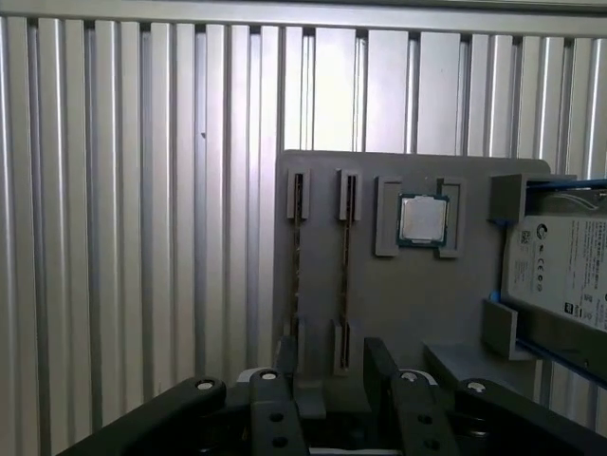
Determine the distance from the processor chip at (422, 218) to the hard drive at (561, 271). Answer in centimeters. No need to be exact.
My estimate is 9 cm.
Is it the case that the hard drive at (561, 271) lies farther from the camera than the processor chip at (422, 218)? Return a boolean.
False
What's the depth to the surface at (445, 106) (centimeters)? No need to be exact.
It's 28 cm away.
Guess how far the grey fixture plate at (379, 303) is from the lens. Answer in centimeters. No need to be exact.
The grey fixture plate at (379, 303) sits about 28 cm away.
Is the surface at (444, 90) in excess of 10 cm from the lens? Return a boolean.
True
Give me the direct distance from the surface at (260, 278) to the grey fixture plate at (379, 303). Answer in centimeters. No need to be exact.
It's about 9 cm.
